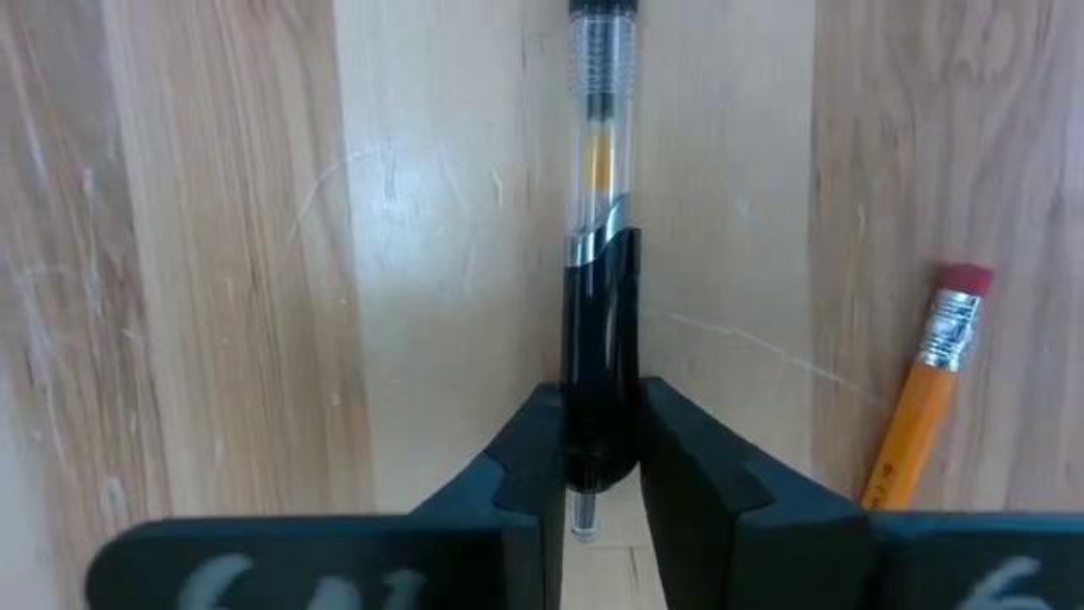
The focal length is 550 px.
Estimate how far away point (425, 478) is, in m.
0.109
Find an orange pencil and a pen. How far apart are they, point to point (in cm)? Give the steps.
Orange pencil: at (915, 424), depth ≈ 10.0 cm
Pen: at (602, 288), depth ≈ 9.5 cm
Gap in the image plane ≈ 6.3 cm
Depth gap = 10.0 − 9.5 = 0.5 cm
Total distance = √(gap in the image plane² + depth gap²) = √(6.3² + 0.5²) = 6.3 cm
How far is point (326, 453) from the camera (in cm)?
10.9
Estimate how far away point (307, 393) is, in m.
0.107
